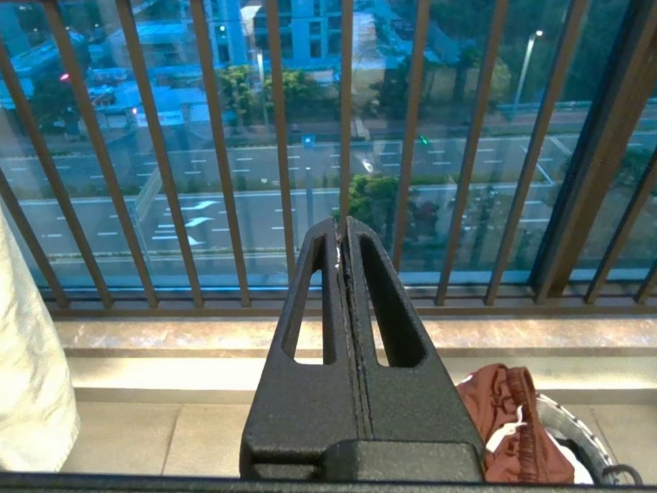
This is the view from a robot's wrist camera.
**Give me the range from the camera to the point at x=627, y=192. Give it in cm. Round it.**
That's 104 centimeters.

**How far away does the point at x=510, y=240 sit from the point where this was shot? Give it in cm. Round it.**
Estimated at 107 centimeters.

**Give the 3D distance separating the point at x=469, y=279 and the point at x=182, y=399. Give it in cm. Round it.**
Approximately 89 centimeters.

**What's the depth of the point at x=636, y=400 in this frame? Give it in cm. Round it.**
It's about 131 centimeters away.

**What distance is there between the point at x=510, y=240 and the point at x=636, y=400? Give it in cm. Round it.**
Approximately 68 centimeters.

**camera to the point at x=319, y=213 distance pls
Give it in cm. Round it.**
Roughly 101 centimeters.

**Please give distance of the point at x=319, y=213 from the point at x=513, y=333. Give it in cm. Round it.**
~60 centimeters

